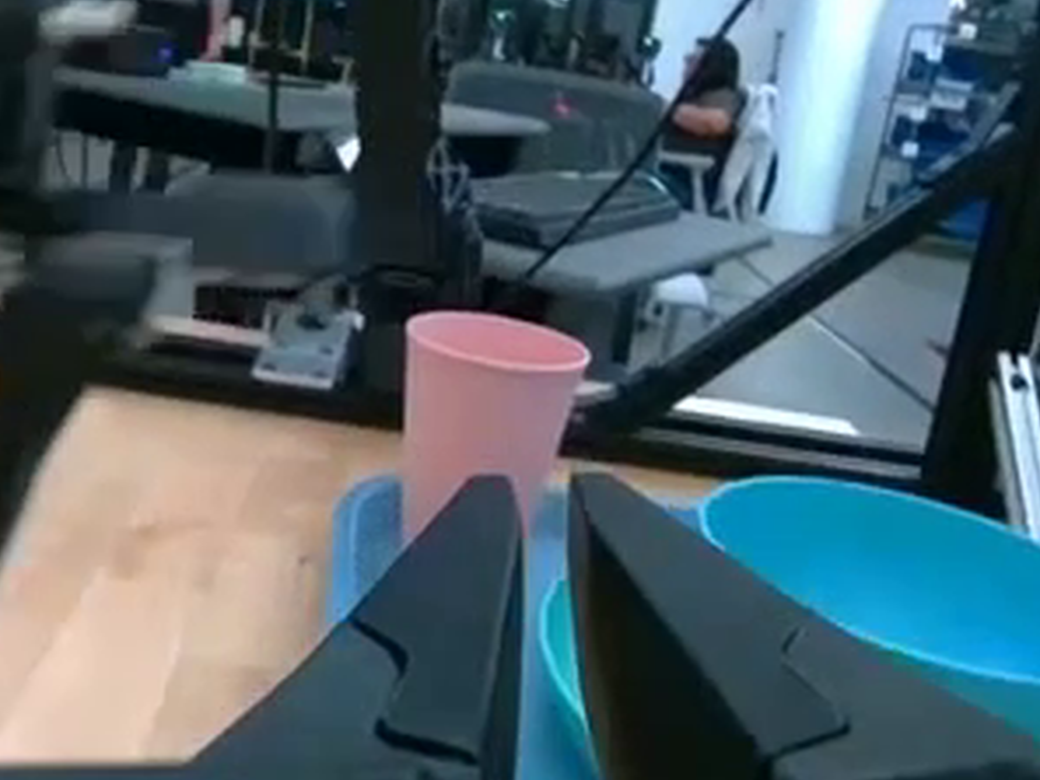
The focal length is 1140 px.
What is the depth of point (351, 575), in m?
0.469
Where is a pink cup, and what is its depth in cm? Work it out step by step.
Position in the image: (498, 369)
Endpoints: (403, 423), (560, 430)
Size in the image = √((560 − 403)² + (430 − 423)²) = 157 px
Physical size ≈ 7.0 cm
Distance from the camera = focal length × physical size ÷ size in the image = 1140 × 7.0 ÷ 157 = 50.8 cm
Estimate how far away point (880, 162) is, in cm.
533.6
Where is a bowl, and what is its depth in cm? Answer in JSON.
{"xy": [989, 610], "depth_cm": 43.3}
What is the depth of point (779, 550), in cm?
45.3
